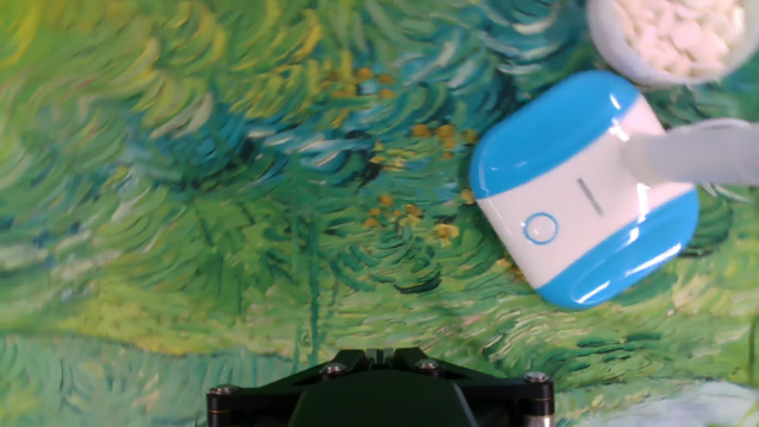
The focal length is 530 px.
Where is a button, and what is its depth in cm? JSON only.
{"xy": [541, 227], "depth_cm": 43.8}
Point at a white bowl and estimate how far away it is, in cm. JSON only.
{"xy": [623, 58], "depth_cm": 42.0}
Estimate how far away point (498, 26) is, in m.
0.445
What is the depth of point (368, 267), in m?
0.463
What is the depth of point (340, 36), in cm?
44.1
